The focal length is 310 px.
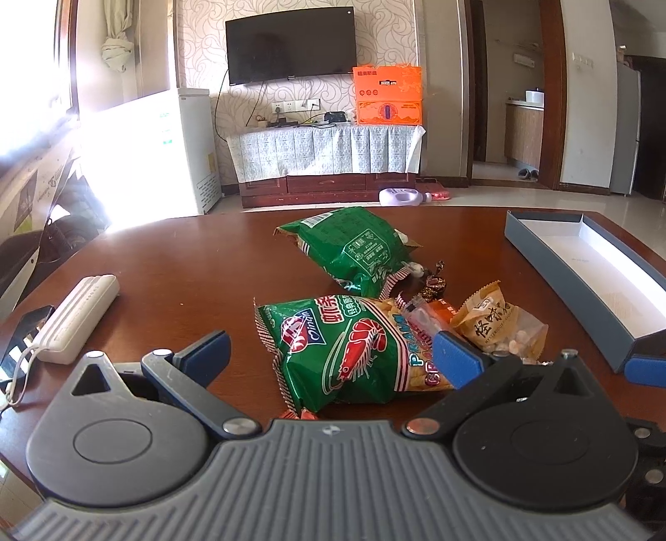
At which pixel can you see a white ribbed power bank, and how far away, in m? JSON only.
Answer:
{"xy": [75, 318], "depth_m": 0.244}

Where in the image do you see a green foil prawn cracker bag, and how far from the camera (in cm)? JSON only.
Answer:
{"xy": [345, 347], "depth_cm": 20.0}

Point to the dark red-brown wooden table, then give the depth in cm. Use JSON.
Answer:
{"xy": [175, 266], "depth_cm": 40.9}

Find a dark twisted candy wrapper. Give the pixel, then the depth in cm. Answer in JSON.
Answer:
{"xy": [435, 283], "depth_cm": 32.3}

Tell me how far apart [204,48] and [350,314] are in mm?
2471

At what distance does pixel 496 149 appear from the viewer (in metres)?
3.293

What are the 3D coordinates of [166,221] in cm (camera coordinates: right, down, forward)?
(-34.6, -7.9, 59.0)

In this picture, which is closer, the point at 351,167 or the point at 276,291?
the point at 276,291

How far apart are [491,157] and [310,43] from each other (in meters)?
2.670

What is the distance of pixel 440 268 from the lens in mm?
338

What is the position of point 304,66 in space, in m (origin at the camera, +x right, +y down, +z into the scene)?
(-0.178, -1.325, 1.852)

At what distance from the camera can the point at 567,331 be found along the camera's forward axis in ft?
0.795

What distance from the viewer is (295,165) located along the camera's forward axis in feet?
6.174

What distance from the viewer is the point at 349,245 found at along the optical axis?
307mm

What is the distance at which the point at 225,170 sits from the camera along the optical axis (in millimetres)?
2240

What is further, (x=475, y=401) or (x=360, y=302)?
(x=360, y=302)

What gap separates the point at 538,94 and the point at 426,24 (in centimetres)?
162.1

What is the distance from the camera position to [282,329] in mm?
215

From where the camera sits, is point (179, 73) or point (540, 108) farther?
point (540, 108)

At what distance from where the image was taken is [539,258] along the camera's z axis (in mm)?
330

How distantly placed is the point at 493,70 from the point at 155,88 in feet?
11.613
